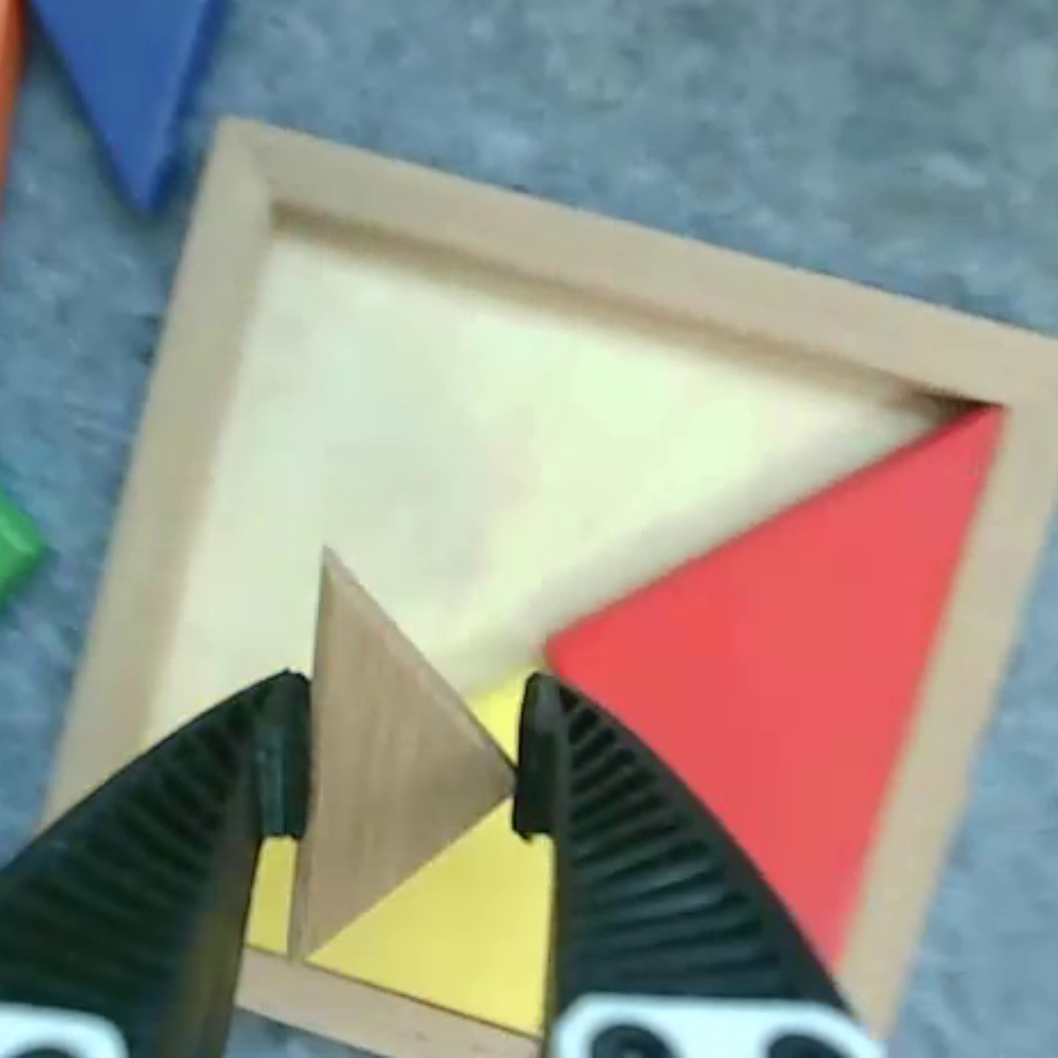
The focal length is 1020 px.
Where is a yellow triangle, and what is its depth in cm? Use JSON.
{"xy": [465, 922], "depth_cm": 14.1}
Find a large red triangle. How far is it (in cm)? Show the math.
Position in the image: (792, 672)
Edges: (626, 596), (919, 688)
Apparent span = √((919 − 626)² + (688 − 596)²) = 307 px
Physical span ≈ 3.9 cm
Distance from the camera = focal length × physical span / apparent span = 1020 × 3.9 / 307 = 13.0 cm
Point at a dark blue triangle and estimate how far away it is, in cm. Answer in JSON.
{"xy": [135, 46], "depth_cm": 14.2}
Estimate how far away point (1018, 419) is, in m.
0.13
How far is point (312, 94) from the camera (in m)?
0.15
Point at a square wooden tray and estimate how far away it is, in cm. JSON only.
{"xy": [176, 397], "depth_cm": 14.4}
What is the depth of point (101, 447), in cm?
15.3
